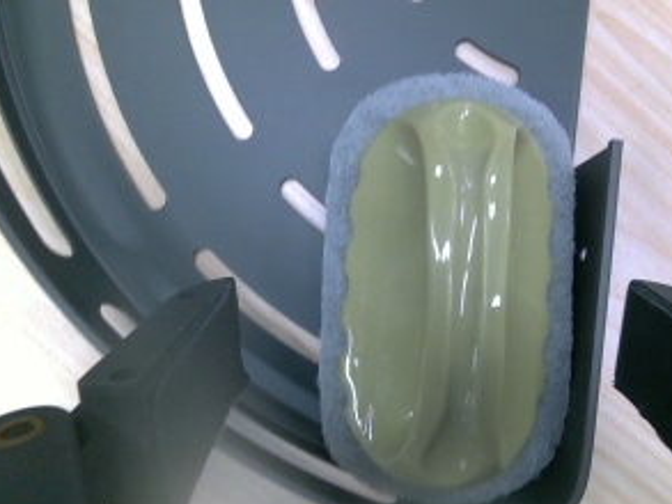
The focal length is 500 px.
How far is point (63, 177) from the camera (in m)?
0.180
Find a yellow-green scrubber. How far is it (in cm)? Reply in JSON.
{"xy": [443, 376], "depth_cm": 13.6}
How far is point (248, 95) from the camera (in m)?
0.181
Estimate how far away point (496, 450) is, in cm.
14.1
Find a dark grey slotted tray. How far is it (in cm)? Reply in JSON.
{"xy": [228, 214], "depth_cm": 18.1}
